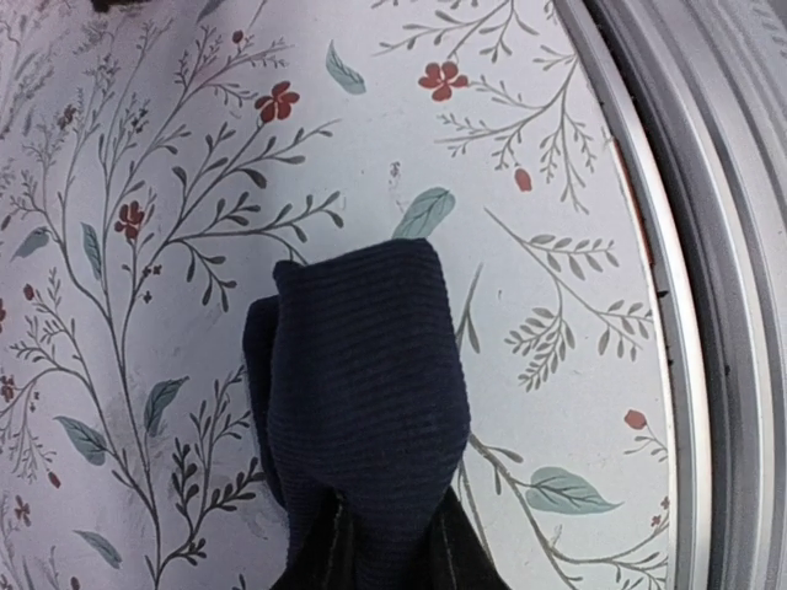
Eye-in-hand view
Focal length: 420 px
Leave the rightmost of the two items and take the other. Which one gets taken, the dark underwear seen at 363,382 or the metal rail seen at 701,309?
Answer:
The dark underwear
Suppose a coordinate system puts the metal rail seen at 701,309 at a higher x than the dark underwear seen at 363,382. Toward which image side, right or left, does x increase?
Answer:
Right
